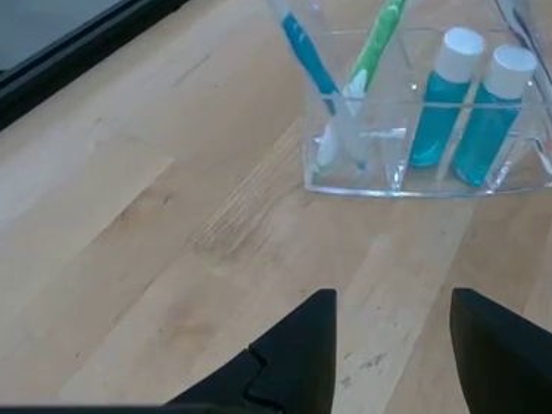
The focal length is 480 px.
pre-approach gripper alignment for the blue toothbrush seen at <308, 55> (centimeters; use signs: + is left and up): [3.0, 5.2]
